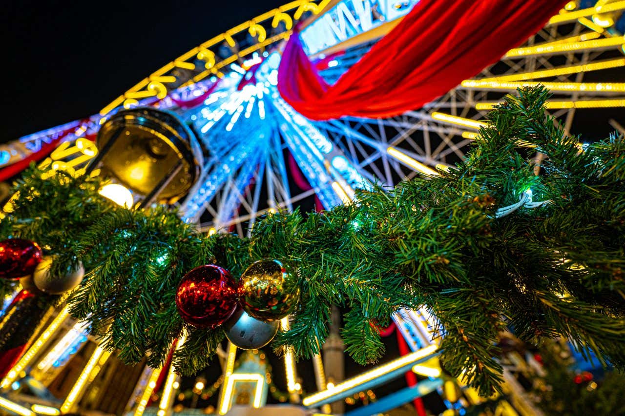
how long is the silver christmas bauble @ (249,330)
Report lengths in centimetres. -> 7.6
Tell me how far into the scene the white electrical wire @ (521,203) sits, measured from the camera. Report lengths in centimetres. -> 48.4
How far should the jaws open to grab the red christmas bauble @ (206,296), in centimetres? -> 8.0
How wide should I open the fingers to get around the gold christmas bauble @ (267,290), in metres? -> 0.078
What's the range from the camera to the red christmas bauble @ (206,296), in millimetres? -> 511
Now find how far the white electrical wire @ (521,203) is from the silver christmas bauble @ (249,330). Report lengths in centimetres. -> 40.2
